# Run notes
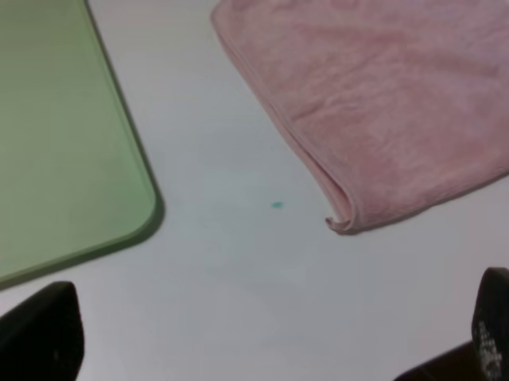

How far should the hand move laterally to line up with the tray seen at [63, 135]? 178 millimeters left, more or less.
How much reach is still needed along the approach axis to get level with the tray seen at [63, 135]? Roughly 323 millimeters ahead of the tips.
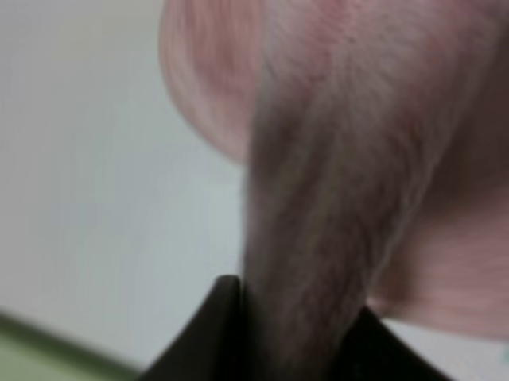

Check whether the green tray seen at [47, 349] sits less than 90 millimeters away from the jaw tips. Nope
